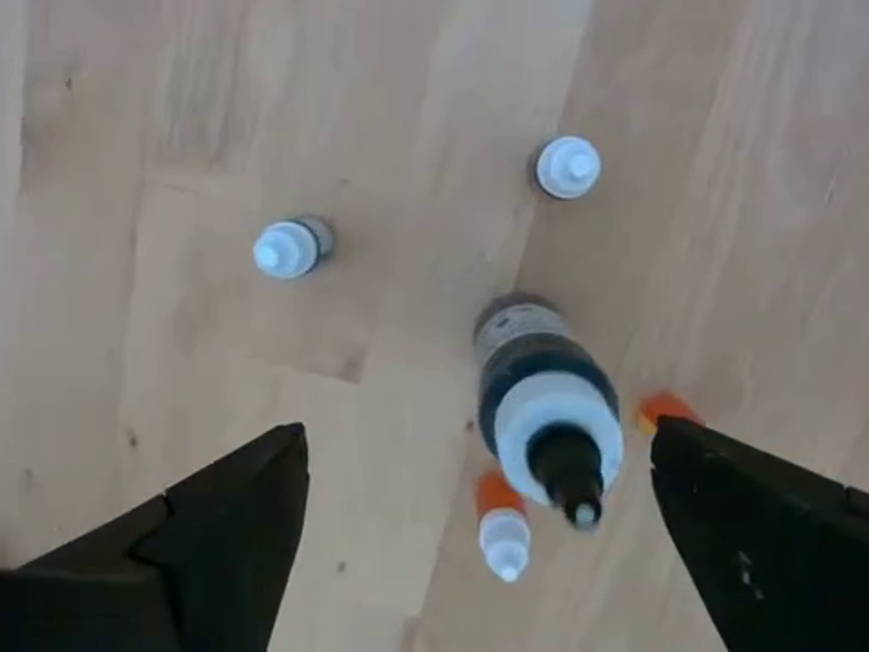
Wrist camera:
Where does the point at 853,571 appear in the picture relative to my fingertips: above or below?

below

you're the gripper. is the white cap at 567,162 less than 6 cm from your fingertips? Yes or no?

no

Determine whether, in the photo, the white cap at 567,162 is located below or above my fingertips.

above

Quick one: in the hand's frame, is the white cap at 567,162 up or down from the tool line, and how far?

up: 4.4 cm

